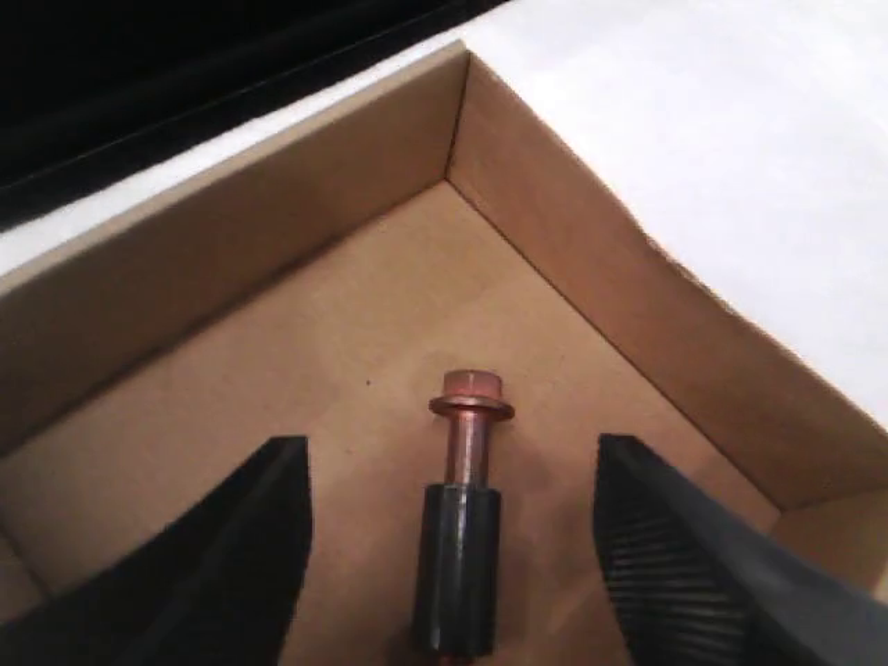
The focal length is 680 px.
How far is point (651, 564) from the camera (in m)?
0.08
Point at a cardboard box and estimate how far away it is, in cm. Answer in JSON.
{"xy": [418, 235], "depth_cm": 19.3}
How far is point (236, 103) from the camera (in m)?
0.21
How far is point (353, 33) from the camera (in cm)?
23.1
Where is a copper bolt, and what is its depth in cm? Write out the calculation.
Location: (473, 403)
Edges: (463, 371), (486, 475)
Size in pixels = √((486 - 463)² + (475 - 371)²) = 107 px
True size ≈ 2.5 cm
Distance = focal length · true size / size in pixels = 680 · 2.5 / 107 = 15.9 cm
